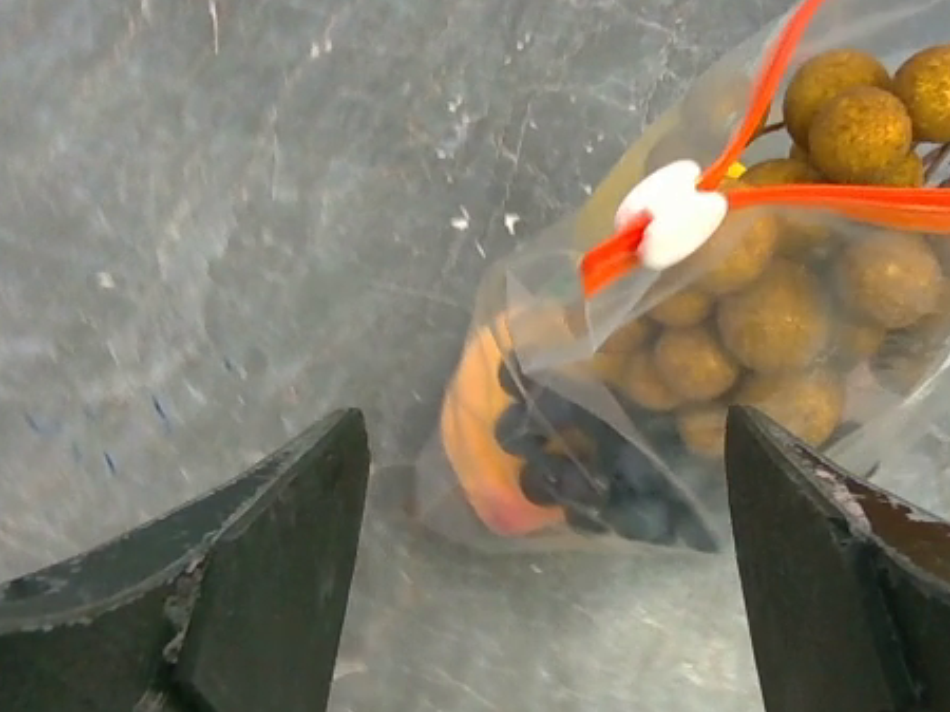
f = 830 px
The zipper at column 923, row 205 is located 8.0 cm from the end effector's fingertips.
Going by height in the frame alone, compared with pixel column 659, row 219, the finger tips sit lower.
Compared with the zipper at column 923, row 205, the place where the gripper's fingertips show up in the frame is lower.
